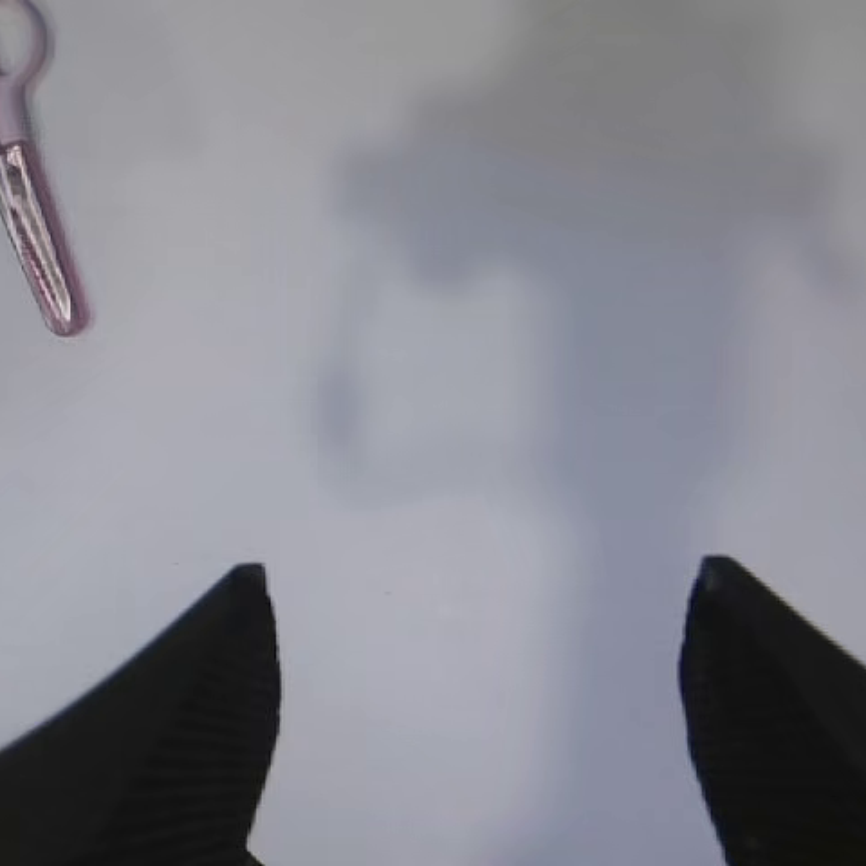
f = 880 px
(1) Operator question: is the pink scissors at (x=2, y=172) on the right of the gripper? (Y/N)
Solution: N
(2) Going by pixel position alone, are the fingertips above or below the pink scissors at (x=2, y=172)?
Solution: Below
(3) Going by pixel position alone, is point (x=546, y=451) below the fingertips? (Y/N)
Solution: N
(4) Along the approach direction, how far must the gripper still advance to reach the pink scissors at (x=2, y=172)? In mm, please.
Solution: Approximately 226 millimetres
